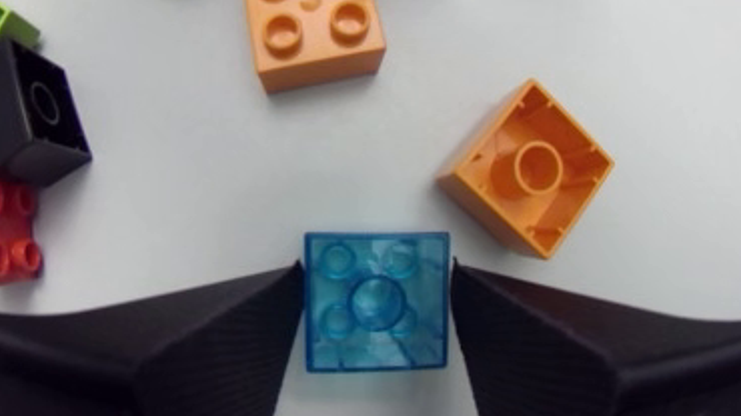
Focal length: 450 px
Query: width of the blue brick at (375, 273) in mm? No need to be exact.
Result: I'd estimate 31 mm.
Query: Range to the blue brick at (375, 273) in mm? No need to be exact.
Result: Roughly 96 mm.
